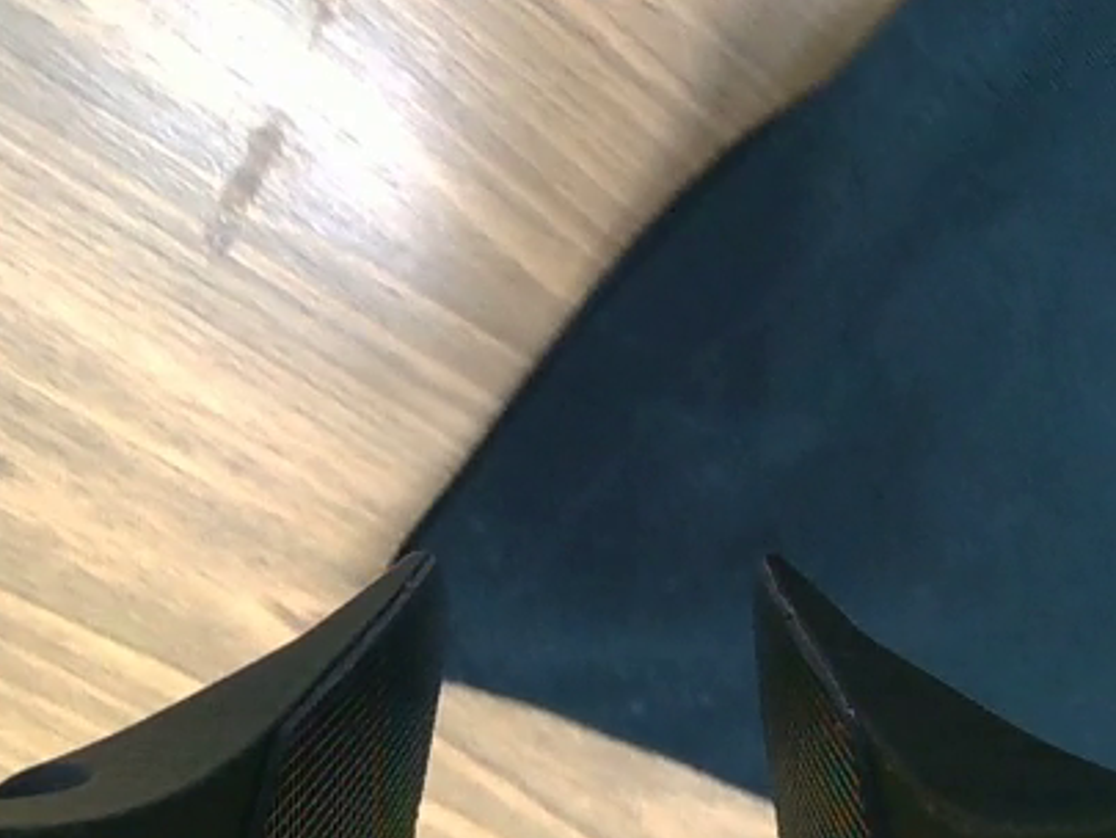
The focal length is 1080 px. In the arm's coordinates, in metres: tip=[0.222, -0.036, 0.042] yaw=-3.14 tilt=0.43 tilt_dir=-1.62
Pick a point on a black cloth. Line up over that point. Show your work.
Black cloth: at (1087, 334)
Spot straight below the gripper: (595, 473)
Offset right in the picture: about 0.077 m
Offset up in the picture: about 0.024 m
Picture right, in the arm's axes = (cos(yaw), sin(yaw)) = (cos(-3.14), sin(-3.14)) = (-1.000, -0.002)
Picture up, in the arm's axes = (-sin(yaw), cos(yaw)) = (0.002, -1.000)
Move = offset right * picture right + offset up * picture up = 0.077 * (-1.000, -0.002) + 0.024 * (0.002, -1.000) = (-0.077, -0.024) m
Goal = tip + move = (0.222, -0.036) + (-0.077, -0.024) = (0.145, -0.060) m
Distance to move = sqrt((-0.077)^2 + (-0.024)^2) = 0.081 m
Already lined up (within 0.02 m)? 0.081 >= 0.02, so no
